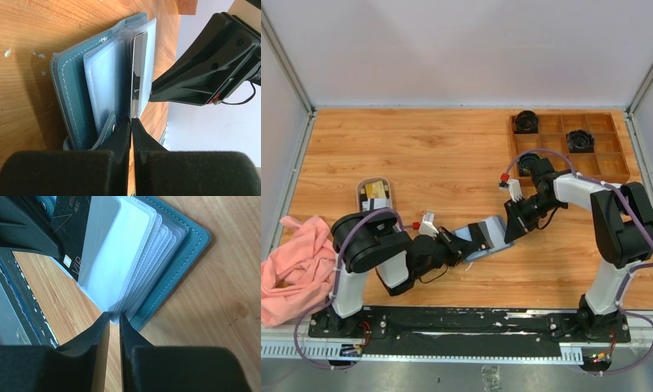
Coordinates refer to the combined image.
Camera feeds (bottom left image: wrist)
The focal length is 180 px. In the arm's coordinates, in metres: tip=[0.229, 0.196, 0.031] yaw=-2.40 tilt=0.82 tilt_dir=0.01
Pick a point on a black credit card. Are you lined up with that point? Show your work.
Black credit card: pixel (71, 232)
Spot straight below the gripper: (126, 308)
Offset right in the image ≈ -0.040 m
Offset up in the image ≈ 0.067 m
Image right, in the arm's axes = (cos(yaw), sin(yaw)) = (cos(-2.40), sin(-2.40)) = (-0.737, -0.675)
Image up, in the arm's axes = (-sin(yaw), cos(yaw)) = (0.675, -0.737)
Move = offset right × image right + offset up × image up = -0.040 × (-0.737, -0.675) + 0.067 × (0.675, -0.737) = (0.075, -0.022) m
Goal = tip + move = (0.229, 0.196) + (0.075, -0.022) = (0.304, 0.174) m
Distance to move = √(0.075² + (-0.022)²) = 0.078 m
Lined up (within 0.02 m)? 0.078 ≥ 0.02, so no
